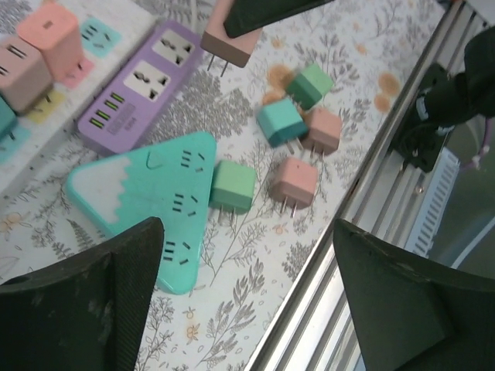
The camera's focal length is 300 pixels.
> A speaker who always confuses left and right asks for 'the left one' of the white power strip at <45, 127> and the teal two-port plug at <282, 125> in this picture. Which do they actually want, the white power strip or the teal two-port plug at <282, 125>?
the teal two-port plug
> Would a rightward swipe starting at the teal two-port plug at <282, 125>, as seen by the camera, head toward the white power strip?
no
